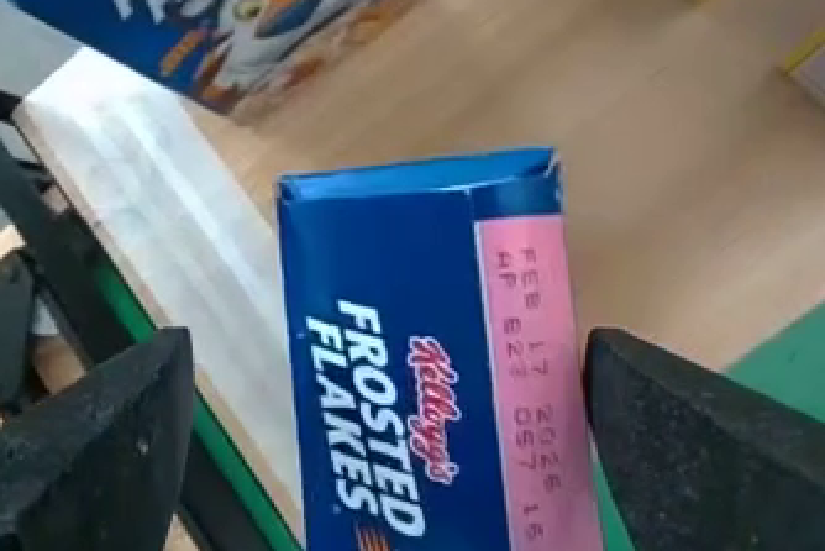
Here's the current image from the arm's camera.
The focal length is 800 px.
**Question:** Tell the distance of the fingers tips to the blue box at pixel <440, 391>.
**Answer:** 8 mm

